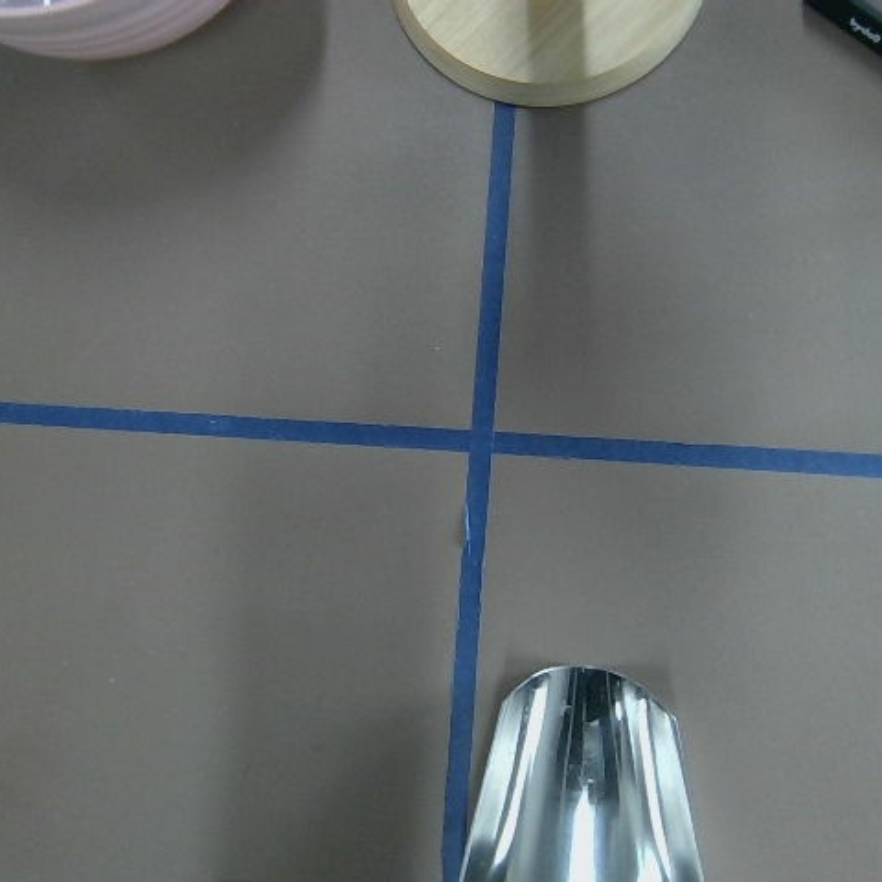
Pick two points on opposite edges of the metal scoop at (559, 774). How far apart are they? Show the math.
True span ≈ 7.9 cm
Edge pixels: (486, 774), (682, 774)
Apparent span = 682 - 486 = 196 px
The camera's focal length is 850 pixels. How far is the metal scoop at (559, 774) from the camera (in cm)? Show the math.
Distance from the camera = focal length · true span / apparent span = 850 · 7.9 / 196 = 34.3 cm
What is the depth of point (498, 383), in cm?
38.1
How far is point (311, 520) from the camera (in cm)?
38.1
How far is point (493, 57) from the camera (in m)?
0.386
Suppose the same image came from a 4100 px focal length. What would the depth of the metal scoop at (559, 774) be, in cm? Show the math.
Distance from the camera = focal length · true span / apparent span = 4100 · 7.9 / 196 = 165.3 cm
